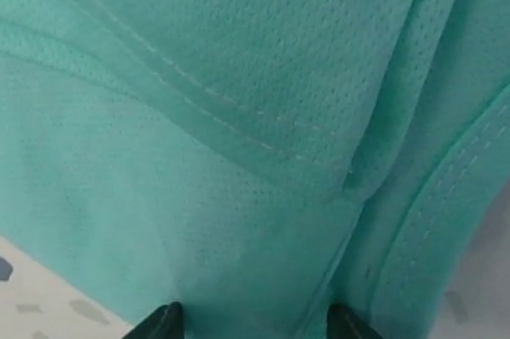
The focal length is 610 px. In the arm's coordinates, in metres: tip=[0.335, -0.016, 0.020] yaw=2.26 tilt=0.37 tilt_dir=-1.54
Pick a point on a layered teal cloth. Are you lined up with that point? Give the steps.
Layered teal cloth: pixel (244, 93)
Spot straight below the gripper: (253, 318)
Gap right in the picture ≈ 0.000 m
Gap up in the picture ≈ 0.062 m
Picture right, in the arm's axes = (cos(yaw), sin(yaw)) = (cos(2.26), sin(2.26)) = (-0.636, 0.772)
Picture up, in the arm's axes = (-sin(yaw), cos(yaw)) = (-0.772, -0.636)
Move = gap right · picture right + gap up · picture up = 0.000 · (-0.636, 0.772) + 0.062 · (-0.772, -0.636) = (-0.048, -0.039) m
New position = tip + move = (0.335, -0.016) + (-0.048, -0.039) = (0.287, -0.055) m
Distance to move = √((-0.048)² + (-0.039)²) = 0.062 m
Lined up (within 0.02 m)? 0.062 ≥ 0.02, so no
